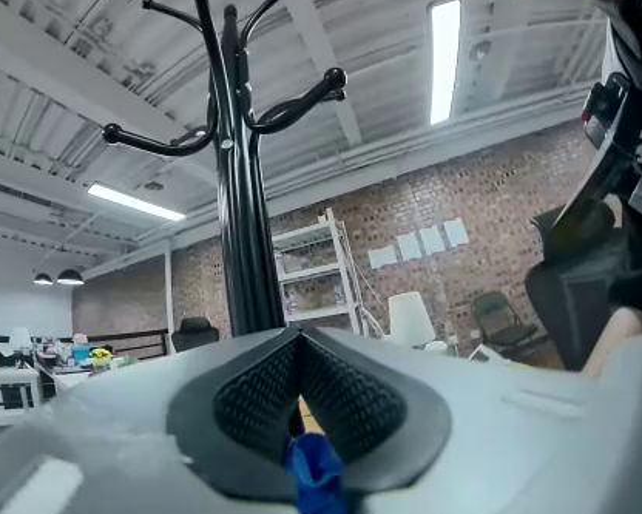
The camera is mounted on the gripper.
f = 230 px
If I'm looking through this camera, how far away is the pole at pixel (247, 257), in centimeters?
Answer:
It's 18.7 cm away.
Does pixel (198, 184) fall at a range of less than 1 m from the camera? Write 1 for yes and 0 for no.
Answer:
0
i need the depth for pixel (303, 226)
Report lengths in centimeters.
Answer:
Maybe 305.7 cm.
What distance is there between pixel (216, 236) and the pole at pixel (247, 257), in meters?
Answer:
Best guess: 3.626 m.
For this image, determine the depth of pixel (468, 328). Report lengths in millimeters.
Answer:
Roughly 2393 mm.
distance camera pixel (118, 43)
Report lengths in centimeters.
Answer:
It's 83.6 cm away.
